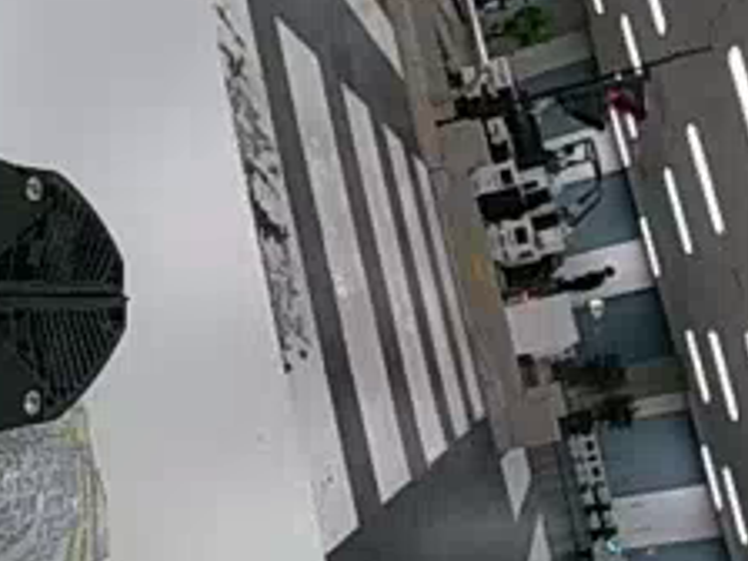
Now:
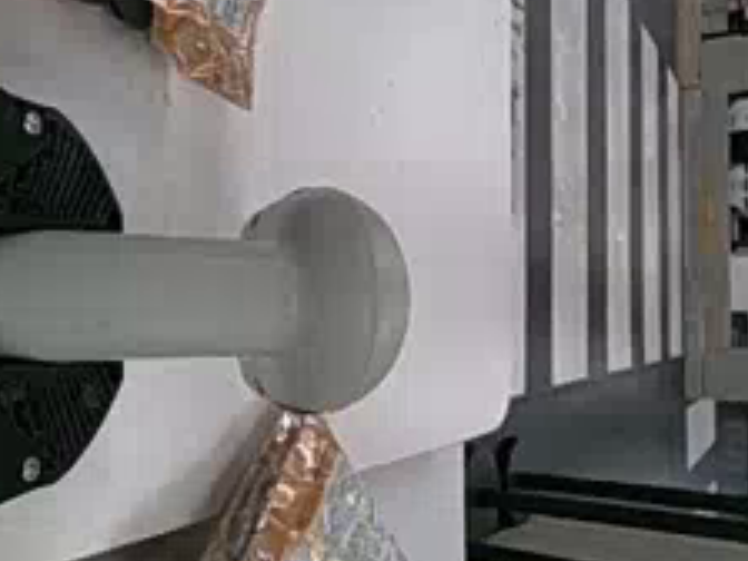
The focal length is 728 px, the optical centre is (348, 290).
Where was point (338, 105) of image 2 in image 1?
out of view
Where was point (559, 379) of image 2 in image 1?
[386, 494]
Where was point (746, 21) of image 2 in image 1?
[469, 102]
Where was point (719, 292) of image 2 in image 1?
[502, 344]
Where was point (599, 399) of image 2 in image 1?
[425, 493]
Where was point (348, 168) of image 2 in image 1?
out of view
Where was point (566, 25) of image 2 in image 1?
[318, 150]
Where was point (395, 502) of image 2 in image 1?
out of view
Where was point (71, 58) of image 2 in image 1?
out of view
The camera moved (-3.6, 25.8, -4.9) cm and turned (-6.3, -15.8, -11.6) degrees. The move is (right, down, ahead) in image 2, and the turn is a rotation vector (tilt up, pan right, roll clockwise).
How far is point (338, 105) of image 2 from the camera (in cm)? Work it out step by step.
Match in image 1: out of view, so can't triangulate
Depth by eye: about 39.6 cm
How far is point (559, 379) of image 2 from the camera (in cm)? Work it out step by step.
Match in image 1: (386, 494)
Lens distortion: small
Corrected for the turn = (386, 494) rotated by (6.3, 15.8, 11.6) degrees = (555, 441)
Shift in y = 441 - 379 = 62 px
Pixels from centre = 441 - 290 = 151 px
Depth = (focal length * move down - pixels from centre * move ahead) / shift = (728 * 25.8 - 151 * (-4.9)) / 62 = (18782.4 - (-739.9)) / 62 = 19522.3 / 62 = 314.9 cm
